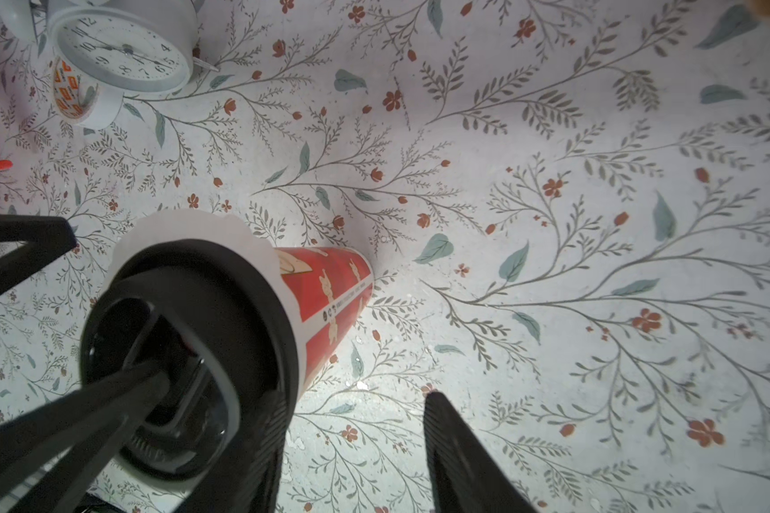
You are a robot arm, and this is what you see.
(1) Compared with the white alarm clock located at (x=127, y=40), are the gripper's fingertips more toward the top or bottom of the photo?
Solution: The gripper's fingertips are nearer the bottom of the photo than the white alarm clock located at (x=127, y=40).
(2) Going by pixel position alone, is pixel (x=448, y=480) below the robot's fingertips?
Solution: Yes.
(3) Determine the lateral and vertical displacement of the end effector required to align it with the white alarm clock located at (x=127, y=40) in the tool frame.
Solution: Aligning the claw with the white alarm clock located at (x=127, y=40) in the gripper frame takes 20.3 cm to the left and 11.7 cm up.
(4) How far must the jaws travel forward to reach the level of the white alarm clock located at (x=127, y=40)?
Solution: Roughly 24.5 cm ahead of the tips.
